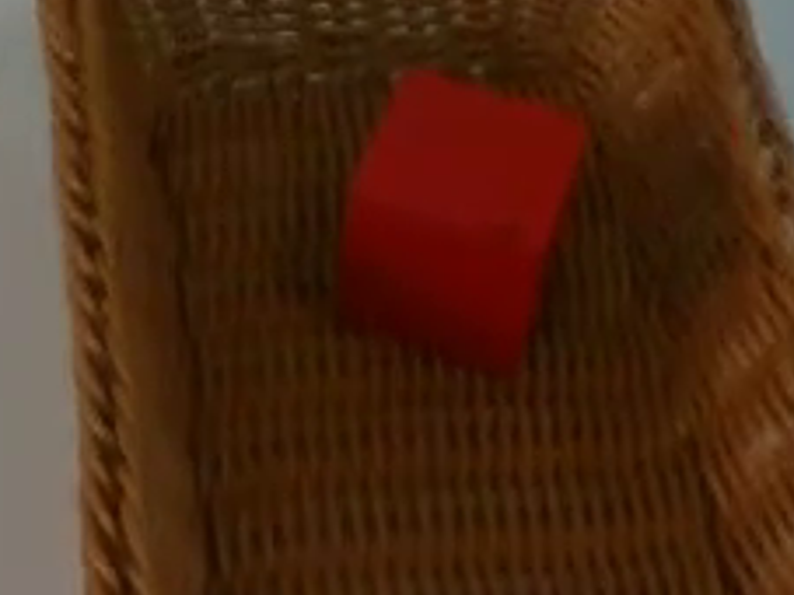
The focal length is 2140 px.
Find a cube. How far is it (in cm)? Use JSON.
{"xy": [463, 218], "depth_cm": 50.3}
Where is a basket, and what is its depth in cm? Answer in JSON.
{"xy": [96, 330], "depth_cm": 47.4}
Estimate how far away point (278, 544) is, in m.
0.50
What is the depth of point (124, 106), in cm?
54.9
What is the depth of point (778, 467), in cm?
50.2
